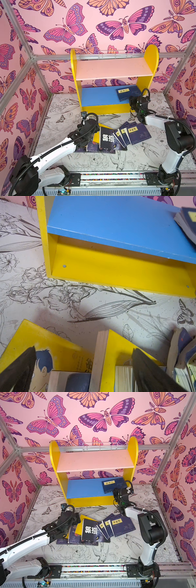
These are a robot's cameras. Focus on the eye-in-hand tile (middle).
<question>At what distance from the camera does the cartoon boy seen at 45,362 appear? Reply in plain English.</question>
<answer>Measured from the camera, the cartoon boy seen at 45,362 is 177 mm away.</answer>
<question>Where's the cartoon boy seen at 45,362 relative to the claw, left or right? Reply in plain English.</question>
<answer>Compared with the jaws, the cartoon boy seen at 45,362 is off to the left.</answer>
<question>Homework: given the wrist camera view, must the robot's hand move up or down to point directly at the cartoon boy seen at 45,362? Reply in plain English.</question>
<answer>Seen from the hand camera, aiming at the cartoon boy seen at 45,362 calls for a shift down.</answer>
